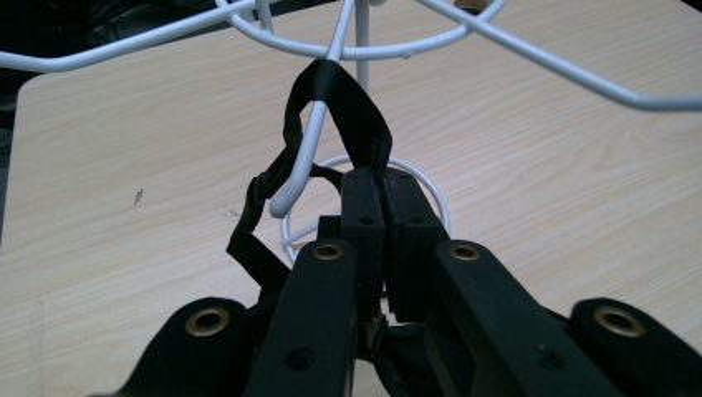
Tell me the distance from the viewpoint to pixel 217,305. No need to be exact. Reply in plain English. The depth of pixel 217,305 is 0.06 m.
Which one is more in the foreground, pixel 583,306 or pixel 154,323? Reply in plain English. Of pixel 583,306 and pixel 154,323, the shallower in depth is pixel 583,306.
Give me the direct distance from pixel 169,229 to pixel 583,306. No need to be exact. Reply in plain English. The segment joining pixel 169,229 and pixel 583,306 has a length of 0.31 m.
What's the range from the camera to pixel 575,143? No need to be exact. Reply in plain English. The camera's distance to pixel 575,143 comes out to 0.34 m.
How far is pixel 169,229 from where the picture was taken? No need to be exact. Reply in plain English. In camera coordinates, pixel 169,229 has a depth of 0.30 m.
